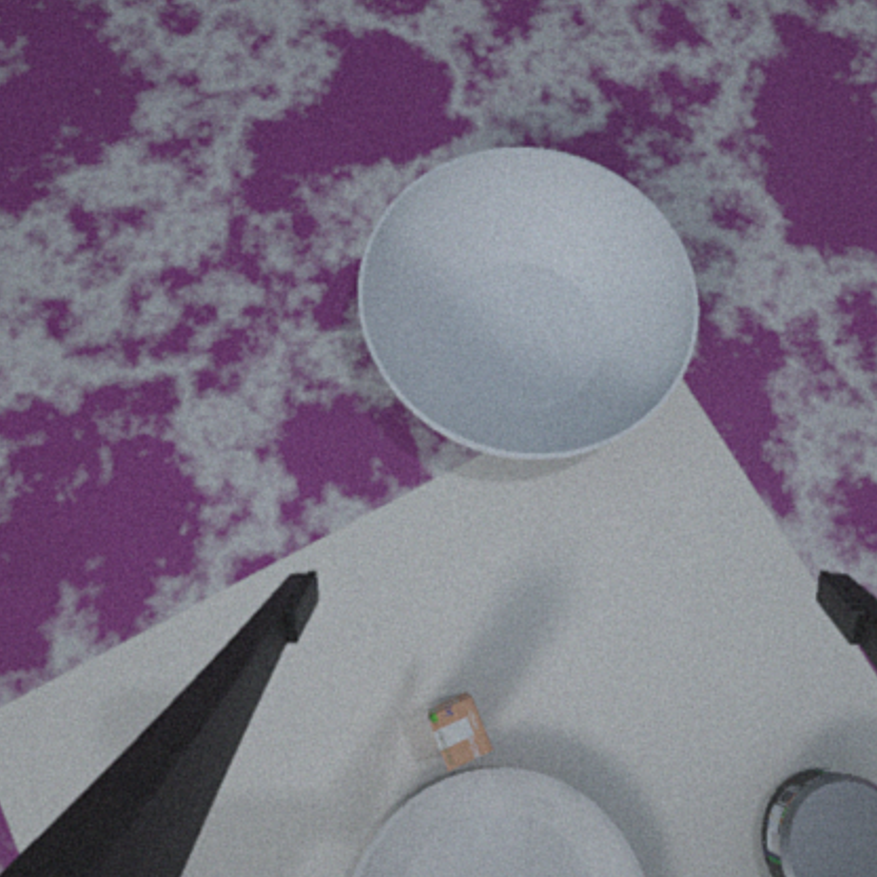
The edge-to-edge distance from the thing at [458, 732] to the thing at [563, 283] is 0.14 metres.
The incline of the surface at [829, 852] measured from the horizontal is 0 deg.
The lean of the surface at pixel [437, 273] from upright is 50 deg.
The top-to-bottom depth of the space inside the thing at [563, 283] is 0.07 metres.
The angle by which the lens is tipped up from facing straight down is 17 deg.
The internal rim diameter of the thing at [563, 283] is 0.22 metres.
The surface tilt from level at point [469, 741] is 0 deg.
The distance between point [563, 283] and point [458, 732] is 0.33 metres.
